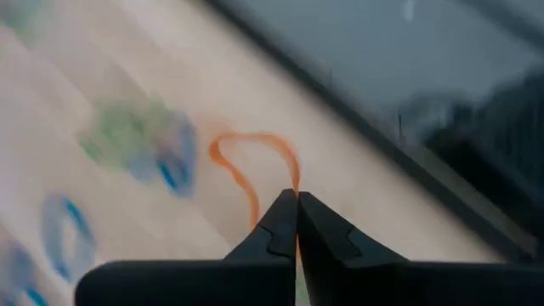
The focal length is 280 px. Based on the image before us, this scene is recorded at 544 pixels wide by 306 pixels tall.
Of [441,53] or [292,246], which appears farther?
[441,53]

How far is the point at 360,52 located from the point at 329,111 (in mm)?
70

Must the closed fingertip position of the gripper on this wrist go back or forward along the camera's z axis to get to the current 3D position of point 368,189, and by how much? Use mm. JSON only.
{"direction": "forward", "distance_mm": 143}

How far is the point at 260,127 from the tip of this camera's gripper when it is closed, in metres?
0.17

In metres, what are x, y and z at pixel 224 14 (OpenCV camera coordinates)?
(-0.050, -0.146, 0.285)

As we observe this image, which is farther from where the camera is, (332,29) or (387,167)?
(332,29)

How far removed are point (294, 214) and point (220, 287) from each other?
50mm

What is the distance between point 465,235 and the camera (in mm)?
242

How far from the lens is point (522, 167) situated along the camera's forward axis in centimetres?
24.8

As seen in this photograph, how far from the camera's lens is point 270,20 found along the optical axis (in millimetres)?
281

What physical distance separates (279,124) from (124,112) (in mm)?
156

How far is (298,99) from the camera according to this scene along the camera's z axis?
0.27 metres

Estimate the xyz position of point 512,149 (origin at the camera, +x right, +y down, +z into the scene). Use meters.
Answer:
(0.222, -0.005, 0.251)

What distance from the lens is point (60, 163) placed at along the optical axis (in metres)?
0.27

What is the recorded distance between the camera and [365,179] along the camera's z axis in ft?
0.83

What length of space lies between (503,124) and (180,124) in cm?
30.8

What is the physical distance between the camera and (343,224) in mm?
76

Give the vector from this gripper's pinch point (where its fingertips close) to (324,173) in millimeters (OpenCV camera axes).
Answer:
(38, -1, 147)

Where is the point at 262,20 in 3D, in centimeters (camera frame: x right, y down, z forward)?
(-1.1, -13.7, 28.1)

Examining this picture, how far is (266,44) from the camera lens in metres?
0.28

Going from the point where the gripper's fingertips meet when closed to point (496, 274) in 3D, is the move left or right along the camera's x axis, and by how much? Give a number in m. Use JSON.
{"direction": "right", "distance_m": 0.018}

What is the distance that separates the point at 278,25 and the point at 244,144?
12.8 centimetres

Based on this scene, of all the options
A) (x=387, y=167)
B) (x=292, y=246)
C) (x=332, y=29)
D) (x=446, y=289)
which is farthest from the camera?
(x=332, y=29)

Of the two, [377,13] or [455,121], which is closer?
[455,121]

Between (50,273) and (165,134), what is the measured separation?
166 millimetres

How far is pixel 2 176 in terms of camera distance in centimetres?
27.1

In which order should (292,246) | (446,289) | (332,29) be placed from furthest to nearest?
1. (332,29)
2. (292,246)
3. (446,289)
